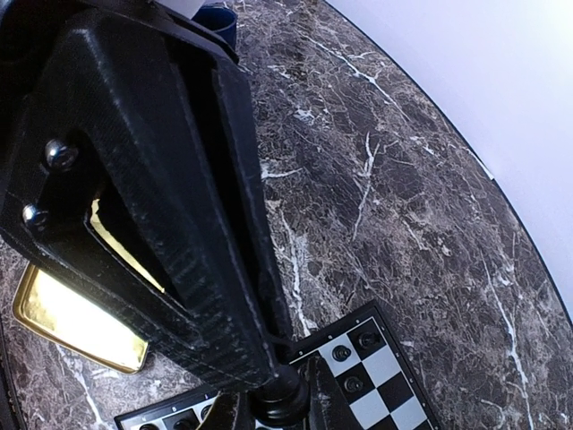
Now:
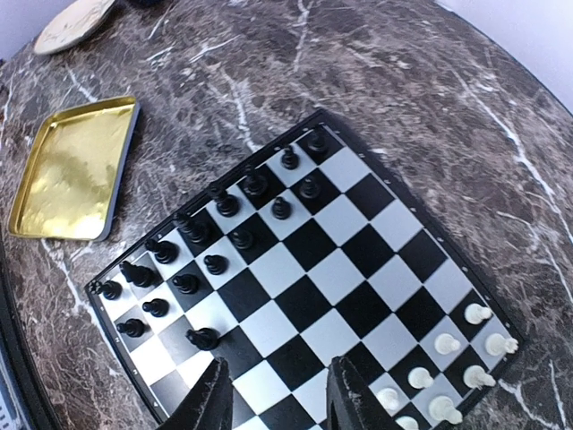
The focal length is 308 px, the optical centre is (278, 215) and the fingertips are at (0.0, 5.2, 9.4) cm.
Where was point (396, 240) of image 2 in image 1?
[405, 428]
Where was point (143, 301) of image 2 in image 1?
out of view
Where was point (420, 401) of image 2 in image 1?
out of view
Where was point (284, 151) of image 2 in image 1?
[335, 341]
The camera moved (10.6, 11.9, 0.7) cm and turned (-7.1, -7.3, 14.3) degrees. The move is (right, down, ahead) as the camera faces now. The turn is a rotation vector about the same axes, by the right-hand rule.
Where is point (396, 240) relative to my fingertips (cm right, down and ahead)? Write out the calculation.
In image 1: (405, 428)
Lens distortion: too large to triangulate
Depth by eye ≈ 22.6 cm
Right of the camera ≈ 9.1 cm
Down from the camera ≈ 1.9 cm
From the fingertips = (right, down, depth) - fingertips = (9.1, 1.9, 22.6) - (0.0, 5.2, 9.4) = (9.1, -3.3, 13.2) cm
Between the fingers? no
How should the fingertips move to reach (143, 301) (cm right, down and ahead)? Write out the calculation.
In image 1: out of view, so can't triangulate
Depth by eye ≈ 23.0 cm
Right of the camera ≈ -11.1 cm
Down from the camera ≈ 7.1 cm
From the fingertips = (right, down, depth) - fingertips = (-11.1, 7.1, 23.0) - (0.0, 5.2, 9.4) = (-11.1, 1.9, 13.6) cm
Between the fingers? no
